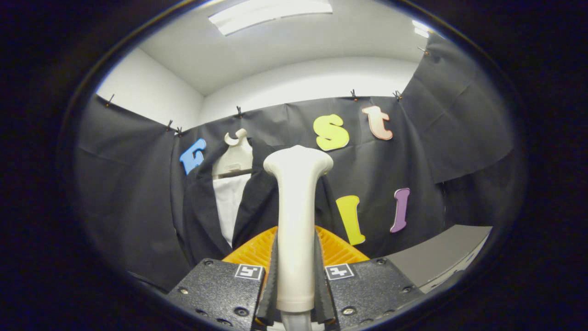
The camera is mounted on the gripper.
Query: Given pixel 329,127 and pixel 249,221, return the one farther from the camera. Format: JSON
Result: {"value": "pixel 329,127"}
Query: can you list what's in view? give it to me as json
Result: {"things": ["off-white handle-shaped object", "black gripper parts", "colorful letters", "black curtain", "clips", "pale hanging item", "ceiling light", "white ceiling"]}
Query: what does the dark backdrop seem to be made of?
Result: it looks like it's made of fabric.
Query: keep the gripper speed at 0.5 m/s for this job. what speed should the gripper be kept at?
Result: 0.5 m/s
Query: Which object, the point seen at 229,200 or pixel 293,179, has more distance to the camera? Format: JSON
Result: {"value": "point seen at 229,200"}
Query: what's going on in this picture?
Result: a fisheye view from a gripper shows a pale handle-shaped object up close, with colorful letters on a black curtain behind it.
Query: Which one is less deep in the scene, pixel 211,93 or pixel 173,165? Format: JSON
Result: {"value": "pixel 173,165"}
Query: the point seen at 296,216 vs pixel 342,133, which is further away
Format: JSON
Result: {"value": "pixel 342,133"}
